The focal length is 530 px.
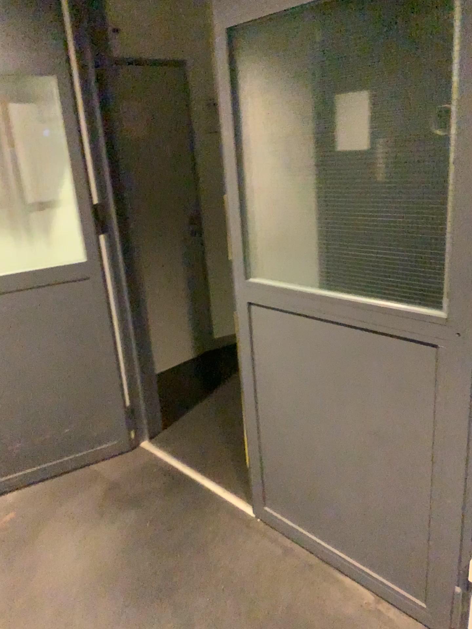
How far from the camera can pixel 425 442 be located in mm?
1477

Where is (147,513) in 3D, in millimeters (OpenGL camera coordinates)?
(-382, -901, -2297)

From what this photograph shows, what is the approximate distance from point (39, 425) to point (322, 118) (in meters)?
1.92

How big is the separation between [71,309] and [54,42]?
3.77 feet

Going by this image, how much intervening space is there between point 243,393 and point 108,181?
122cm

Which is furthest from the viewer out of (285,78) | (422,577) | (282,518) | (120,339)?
(120,339)

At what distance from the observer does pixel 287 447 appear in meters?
1.92

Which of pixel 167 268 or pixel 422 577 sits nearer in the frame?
pixel 422 577

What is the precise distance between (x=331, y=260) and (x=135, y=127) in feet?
7.14

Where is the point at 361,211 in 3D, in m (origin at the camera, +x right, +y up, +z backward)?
(0.35, 0.27, -1.46)

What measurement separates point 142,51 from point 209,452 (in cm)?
243

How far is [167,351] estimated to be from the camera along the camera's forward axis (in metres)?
3.77

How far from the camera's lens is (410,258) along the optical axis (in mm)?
1379

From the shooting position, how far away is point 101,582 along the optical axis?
195 centimetres

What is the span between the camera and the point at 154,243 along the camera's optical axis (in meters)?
3.54

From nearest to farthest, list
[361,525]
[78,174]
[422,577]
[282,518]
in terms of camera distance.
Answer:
[422,577] < [361,525] < [282,518] < [78,174]

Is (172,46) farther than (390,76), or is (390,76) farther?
(172,46)

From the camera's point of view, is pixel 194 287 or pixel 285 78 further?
pixel 194 287

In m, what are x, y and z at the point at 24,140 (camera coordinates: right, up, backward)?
(-0.89, 0.71, -2.21)

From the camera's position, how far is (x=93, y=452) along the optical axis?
2.68 m

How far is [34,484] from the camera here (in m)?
2.54

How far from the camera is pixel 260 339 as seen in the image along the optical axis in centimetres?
187

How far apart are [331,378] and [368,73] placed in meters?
0.89
